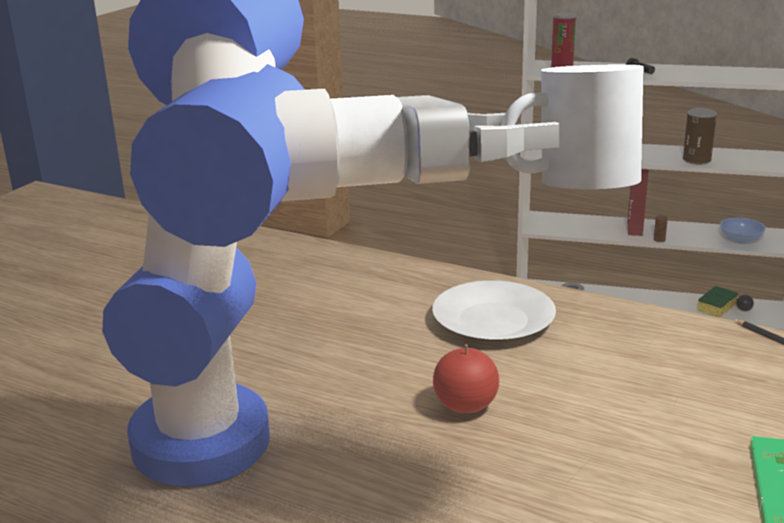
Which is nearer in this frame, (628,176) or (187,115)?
(187,115)

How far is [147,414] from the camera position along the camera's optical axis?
94.1 cm

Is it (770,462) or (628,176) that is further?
(770,462)

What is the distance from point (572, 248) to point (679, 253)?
306mm

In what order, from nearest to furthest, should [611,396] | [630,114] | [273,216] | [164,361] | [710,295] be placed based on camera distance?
[630,114] → [164,361] → [611,396] → [710,295] → [273,216]

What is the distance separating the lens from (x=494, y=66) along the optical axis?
481.1 cm

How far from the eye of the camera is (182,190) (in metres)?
0.654

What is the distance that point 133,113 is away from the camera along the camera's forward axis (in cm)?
427.0

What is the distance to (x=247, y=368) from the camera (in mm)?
1077

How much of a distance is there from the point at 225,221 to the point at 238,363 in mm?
459

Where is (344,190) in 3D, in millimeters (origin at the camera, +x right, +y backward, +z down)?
(-149, -3038, -220)

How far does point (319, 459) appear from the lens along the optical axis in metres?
0.926

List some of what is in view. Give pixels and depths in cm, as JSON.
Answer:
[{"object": "mug", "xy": [587, 126], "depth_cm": 71.2}]

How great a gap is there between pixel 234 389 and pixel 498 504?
0.881 ft

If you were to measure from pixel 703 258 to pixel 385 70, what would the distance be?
239.0 centimetres

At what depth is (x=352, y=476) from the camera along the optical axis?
2.962ft

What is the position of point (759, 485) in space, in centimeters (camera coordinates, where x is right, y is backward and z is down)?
(32.3, -85.9, 19.7)

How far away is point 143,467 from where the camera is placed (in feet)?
2.959
